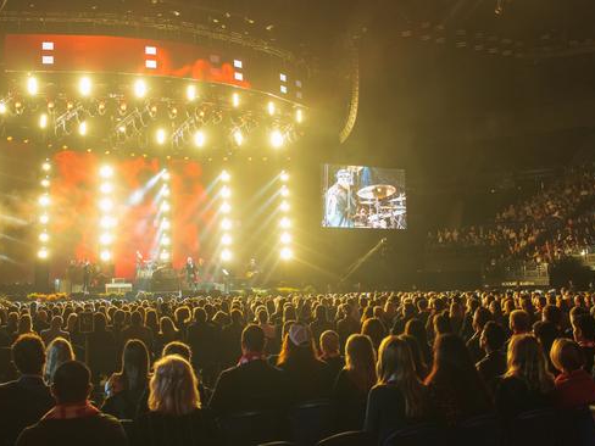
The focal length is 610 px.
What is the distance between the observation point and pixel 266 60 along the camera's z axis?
2509cm

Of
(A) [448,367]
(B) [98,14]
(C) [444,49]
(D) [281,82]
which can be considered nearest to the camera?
(A) [448,367]

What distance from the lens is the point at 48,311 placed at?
12703mm

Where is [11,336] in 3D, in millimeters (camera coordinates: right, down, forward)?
(-4687, 1869, 9862)

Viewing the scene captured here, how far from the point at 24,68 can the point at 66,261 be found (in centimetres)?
967

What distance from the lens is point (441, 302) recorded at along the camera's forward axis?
1100cm

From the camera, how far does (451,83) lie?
32938mm

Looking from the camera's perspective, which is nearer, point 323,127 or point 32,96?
point 32,96

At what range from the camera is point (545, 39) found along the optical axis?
30605 mm

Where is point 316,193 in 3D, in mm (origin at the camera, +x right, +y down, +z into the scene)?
(944, -1497, 30413)

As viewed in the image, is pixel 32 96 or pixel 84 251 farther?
pixel 84 251

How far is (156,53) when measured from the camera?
2208cm

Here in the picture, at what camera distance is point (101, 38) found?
21517 mm

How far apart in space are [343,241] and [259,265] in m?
4.60

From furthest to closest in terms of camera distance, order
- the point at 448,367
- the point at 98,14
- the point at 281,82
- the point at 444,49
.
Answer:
the point at 444,49
the point at 281,82
the point at 98,14
the point at 448,367

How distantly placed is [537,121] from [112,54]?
73.3 ft

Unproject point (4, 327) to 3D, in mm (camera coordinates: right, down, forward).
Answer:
(-5249, 1866, 10766)

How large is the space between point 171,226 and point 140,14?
11257mm

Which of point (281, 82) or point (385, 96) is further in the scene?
point (385, 96)

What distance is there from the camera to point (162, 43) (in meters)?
22.2

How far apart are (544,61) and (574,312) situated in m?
27.6

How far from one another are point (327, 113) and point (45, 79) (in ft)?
41.6

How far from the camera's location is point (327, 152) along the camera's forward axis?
100ft
